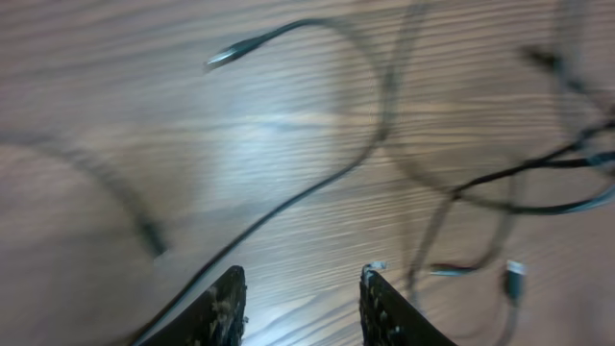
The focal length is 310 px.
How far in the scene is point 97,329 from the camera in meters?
0.23

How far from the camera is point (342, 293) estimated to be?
288 mm

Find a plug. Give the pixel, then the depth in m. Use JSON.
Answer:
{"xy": [226, 58], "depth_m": 0.252}

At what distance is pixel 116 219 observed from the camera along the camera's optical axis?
0.23 metres

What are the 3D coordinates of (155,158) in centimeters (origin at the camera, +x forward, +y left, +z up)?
(23.7, 11.7, 1.2)

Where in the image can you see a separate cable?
[317, 183]

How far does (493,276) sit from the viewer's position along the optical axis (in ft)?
1.14

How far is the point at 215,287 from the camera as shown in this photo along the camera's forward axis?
77 millimetres

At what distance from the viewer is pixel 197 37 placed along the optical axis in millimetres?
245

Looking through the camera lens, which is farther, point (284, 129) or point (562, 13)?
point (562, 13)

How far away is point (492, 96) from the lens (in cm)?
34.1

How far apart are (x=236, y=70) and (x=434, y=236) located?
249 millimetres

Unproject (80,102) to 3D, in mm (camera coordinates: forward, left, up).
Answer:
(221, 163, 51)

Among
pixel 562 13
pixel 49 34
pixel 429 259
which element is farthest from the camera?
pixel 562 13

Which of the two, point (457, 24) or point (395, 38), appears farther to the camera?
point (457, 24)

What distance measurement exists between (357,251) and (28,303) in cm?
25.3

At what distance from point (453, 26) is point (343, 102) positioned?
0.501 feet

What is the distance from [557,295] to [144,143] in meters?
0.49

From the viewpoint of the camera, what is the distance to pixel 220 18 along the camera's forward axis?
0.25 m
